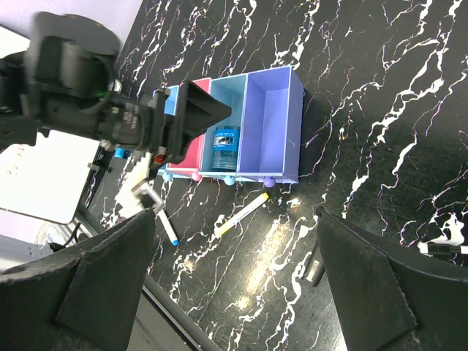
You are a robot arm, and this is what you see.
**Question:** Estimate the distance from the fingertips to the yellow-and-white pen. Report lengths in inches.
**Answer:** 13.9 inches.

